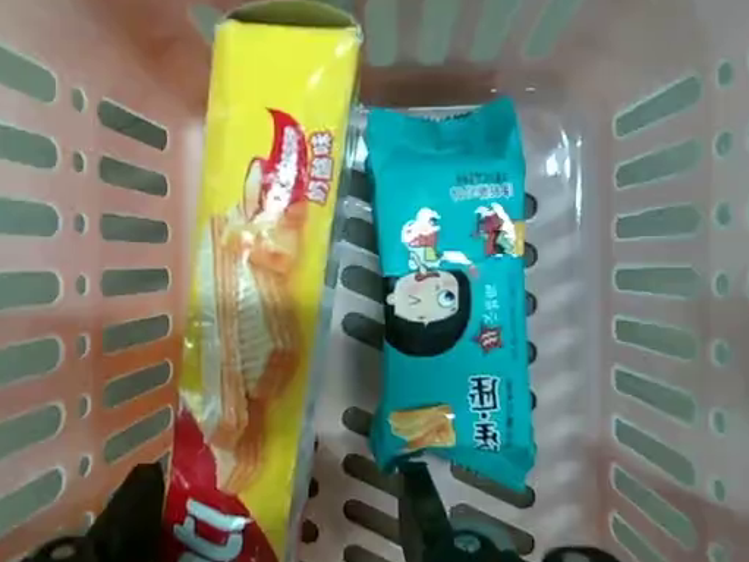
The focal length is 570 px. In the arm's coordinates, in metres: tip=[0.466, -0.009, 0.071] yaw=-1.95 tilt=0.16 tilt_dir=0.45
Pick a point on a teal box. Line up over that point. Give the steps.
Teal box: pixel (453, 307)
Where the gripper would land: (284, 478)
Error right in the image ≈ 0.049 m
Error up in the image ≈ 0.045 m
Image right, in the arm's axes = (cos(yaw), sin(yaw)) = (cos(-1.95), sin(-1.95)) = (-0.370, -0.929)
Image up, in the arm's axes = (-sin(yaw), cos(yaw)) = (0.929, -0.370)
Move = error right * image right + error up * image up = 0.049 * (-0.370, -0.929) + 0.045 * (0.929, -0.370) = (0.024, -0.062) m
Target = tip + move = (0.466, -0.009) + (0.024, -0.062) = (0.490, -0.071) m
Distance to move = sqrt(0.024^2 + (-0.062)^2) = 0.066 m
Lined up already (within 0.02 m)? 0.066 >= 0.02, so no
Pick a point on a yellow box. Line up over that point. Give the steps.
Yellow box: pixel (264, 263)
Where the gripper would land: (284, 478)
Error right in the image ≈ 0.001 m
Error up in the image ≈ 0.059 m
Image right, in the arm's axes = (cos(yaw), sin(yaw)) = (cos(-1.95), sin(-1.95)) = (-0.370, -0.929)
Image up, in the arm's axes = (-sin(yaw), cos(yaw)) = (0.929, -0.370)
Move = error right * image right + error up * image up = 0.001 * (-0.370, -0.929) + 0.059 * (0.929, -0.370) = (0.054, -0.023) m
Target = tip + move = (0.466, -0.009) + (0.054, -0.023) = (0.520, -0.032) m
Distance to move = sqrt(0.054^2 + (-0.023)^2) = 0.059 m
Lined up already (within 0.02 m)? 0.059 >= 0.02, so no
